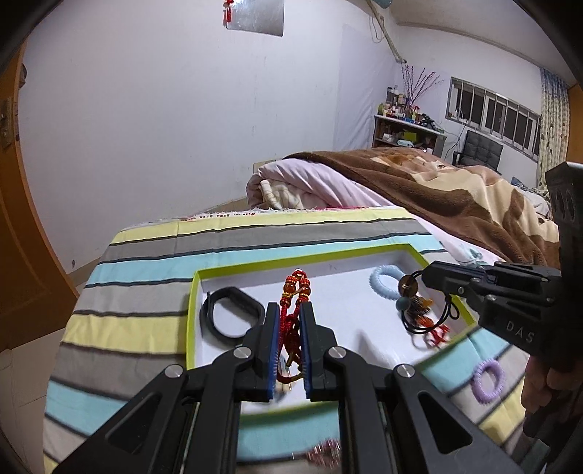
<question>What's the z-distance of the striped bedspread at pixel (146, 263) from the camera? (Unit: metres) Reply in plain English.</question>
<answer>The striped bedspread at pixel (146, 263) sits 0.272 m from the camera.</answer>
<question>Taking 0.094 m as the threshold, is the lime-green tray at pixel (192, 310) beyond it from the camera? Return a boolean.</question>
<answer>True</answer>
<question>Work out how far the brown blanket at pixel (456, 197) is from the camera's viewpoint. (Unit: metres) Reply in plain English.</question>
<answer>The distance from the camera to the brown blanket at pixel (456, 197) is 0.549 m.</answer>
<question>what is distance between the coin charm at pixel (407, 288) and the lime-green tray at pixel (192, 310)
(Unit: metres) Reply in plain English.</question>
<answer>The coin charm at pixel (407, 288) and the lime-green tray at pixel (192, 310) are 0.194 m apart.</answer>
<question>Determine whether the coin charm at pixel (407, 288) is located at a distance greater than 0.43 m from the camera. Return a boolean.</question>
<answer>False</answer>
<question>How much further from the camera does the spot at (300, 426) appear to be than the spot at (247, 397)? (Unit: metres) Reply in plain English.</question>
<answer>The spot at (300, 426) is more remote from the camera than the spot at (247, 397) by 0.068 m.</answer>
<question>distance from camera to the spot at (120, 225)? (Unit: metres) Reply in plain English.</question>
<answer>The camera sees the spot at (120, 225) at a depth of 0.939 m.</answer>
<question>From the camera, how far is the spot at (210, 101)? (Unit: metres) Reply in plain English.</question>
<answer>By my estimate, the spot at (210, 101) is 0.933 m from the camera.</answer>
